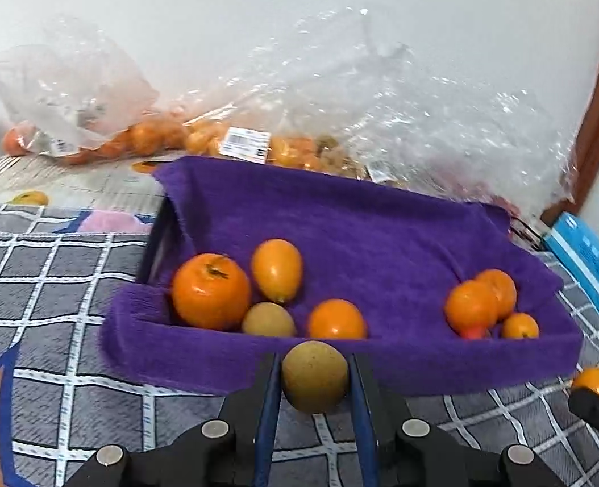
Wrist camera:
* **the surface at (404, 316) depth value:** 235 millimetres
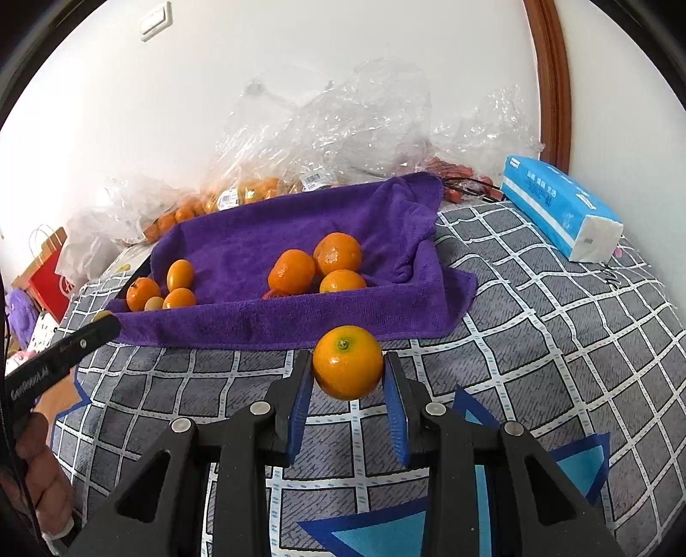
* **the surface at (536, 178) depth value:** 218 millimetres
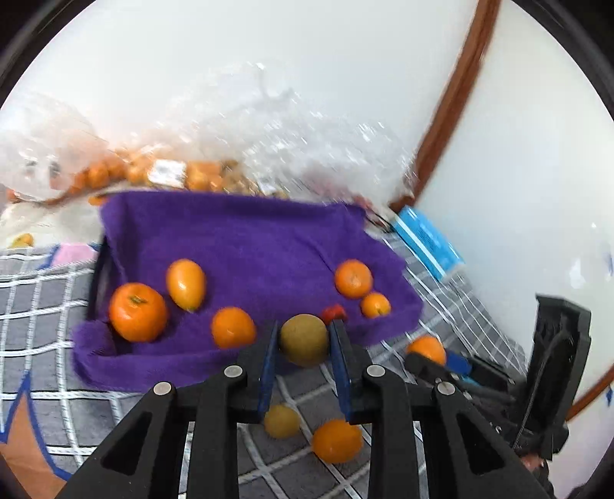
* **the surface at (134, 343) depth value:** 131 millimetres
